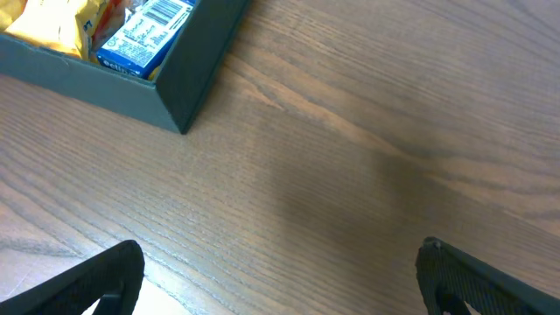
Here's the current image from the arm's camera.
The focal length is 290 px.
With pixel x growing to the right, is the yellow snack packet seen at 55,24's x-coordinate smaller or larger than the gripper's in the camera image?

smaller

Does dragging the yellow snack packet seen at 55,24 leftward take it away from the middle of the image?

yes

